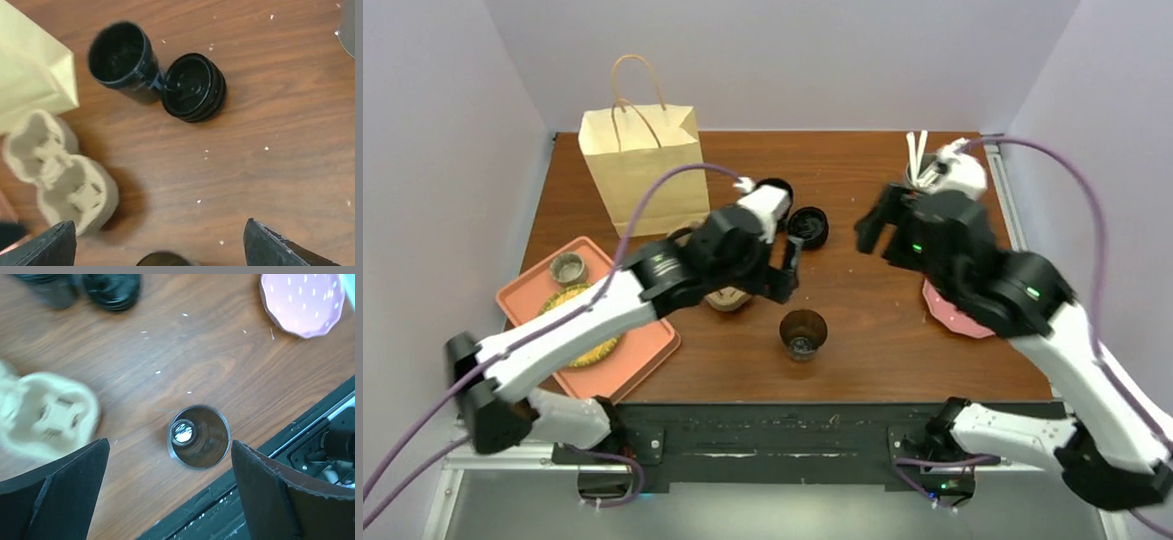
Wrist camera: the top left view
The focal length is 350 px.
Compute the distance between the fingertips and the lidless black cup @ (121, 58).
42.9 cm
What is the forward (approach-axis) distance from the jaw tips to the loose black lid @ (194, 85)?
34.3 cm
Looking at the image, how far left or right of the fingertips is the loose black lid @ (194, 85)?
4.5 cm to the right
Which way is the pale moulded-pulp cup carrier @ (72, 185) from the fingertips, left or right, and how far?
13.5 cm to the left
How far forward of the tool tip is the pale moulded-pulp cup carrier @ (72, 185), along the tool axis?
26.3 cm
